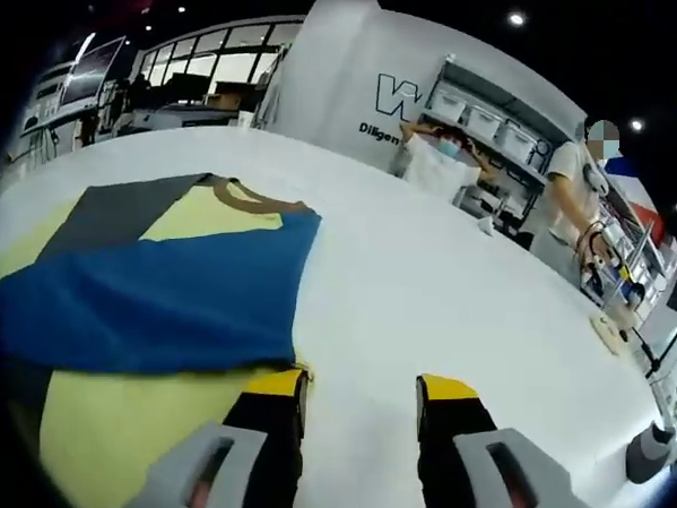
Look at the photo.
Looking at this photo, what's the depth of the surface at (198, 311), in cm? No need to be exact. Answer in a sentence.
The camera sees the surface at (198, 311) at a depth of 13 cm.
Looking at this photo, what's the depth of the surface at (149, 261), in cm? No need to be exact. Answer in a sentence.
The camera sees the surface at (149, 261) at a depth of 14 cm.
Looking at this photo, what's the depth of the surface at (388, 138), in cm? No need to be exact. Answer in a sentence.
The camera sees the surface at (388, 138) at a depth of 234 cm.
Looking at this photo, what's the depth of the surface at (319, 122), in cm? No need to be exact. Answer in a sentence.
The camera sees the surface at (319, 122) at a depth of 234 cm.
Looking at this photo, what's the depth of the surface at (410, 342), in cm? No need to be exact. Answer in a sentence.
The camera sees the surface at (410, 342) at a depth of 18 cm.
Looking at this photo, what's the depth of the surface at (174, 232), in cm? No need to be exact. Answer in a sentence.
The camera sees the surface at (174, 232) at a depth of 19 cm.
